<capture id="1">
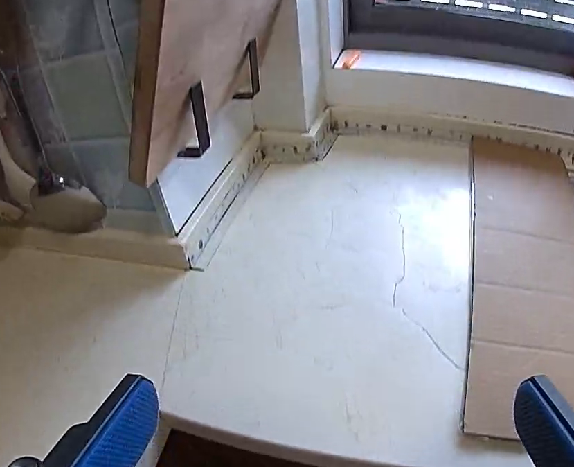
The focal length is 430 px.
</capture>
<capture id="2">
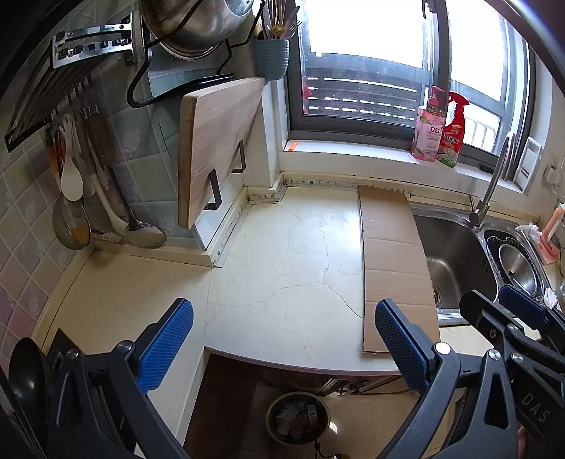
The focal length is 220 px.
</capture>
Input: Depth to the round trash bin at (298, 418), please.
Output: roughly 27.7 inches
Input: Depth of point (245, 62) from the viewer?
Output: roughly 14.6 inches
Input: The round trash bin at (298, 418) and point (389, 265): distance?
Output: roughly 30.9 inches
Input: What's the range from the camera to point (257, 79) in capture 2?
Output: roughly 13.9 inches
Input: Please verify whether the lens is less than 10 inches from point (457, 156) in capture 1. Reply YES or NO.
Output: NO
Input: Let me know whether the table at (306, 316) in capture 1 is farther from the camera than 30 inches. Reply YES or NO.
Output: NO
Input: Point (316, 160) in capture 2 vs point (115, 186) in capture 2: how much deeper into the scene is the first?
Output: roughly 12.2 inches
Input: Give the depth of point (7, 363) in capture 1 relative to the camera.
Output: roughly 16.8 inches
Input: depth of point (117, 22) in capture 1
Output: roughly 13.0 inches
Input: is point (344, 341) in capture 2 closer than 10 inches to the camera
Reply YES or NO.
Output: NO
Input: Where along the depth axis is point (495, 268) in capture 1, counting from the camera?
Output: roughly 17.5 inches
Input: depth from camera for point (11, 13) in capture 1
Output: roughly 12.8 inches
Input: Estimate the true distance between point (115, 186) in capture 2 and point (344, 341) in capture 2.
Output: roughly 20.7 inches
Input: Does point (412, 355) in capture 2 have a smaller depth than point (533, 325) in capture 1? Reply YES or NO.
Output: YES
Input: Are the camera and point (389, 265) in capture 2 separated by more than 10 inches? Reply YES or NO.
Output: YES
